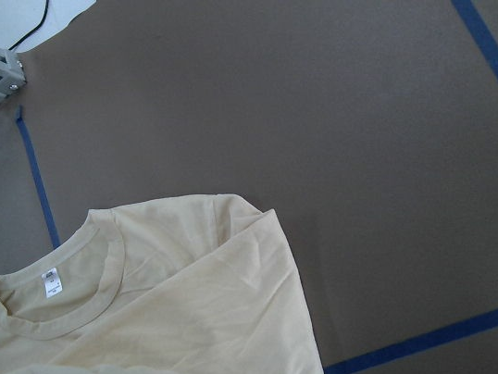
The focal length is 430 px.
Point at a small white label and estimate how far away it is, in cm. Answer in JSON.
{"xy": [51, 278], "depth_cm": 42.7}
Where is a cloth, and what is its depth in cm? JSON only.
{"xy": [179, 305], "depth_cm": 35.1}
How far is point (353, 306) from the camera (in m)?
0.305
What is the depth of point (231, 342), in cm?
32.4
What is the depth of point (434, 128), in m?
0.290
